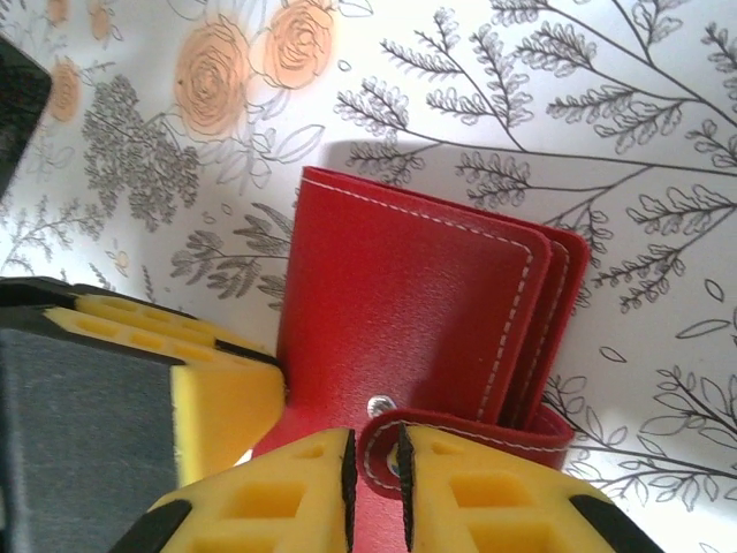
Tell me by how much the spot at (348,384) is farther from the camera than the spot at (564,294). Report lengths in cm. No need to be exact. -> 2 cm
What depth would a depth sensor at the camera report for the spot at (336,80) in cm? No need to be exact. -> 13 cm
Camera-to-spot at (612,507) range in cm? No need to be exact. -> 6 cm
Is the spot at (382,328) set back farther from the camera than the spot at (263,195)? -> nope
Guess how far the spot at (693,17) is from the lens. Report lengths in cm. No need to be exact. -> 9 cm
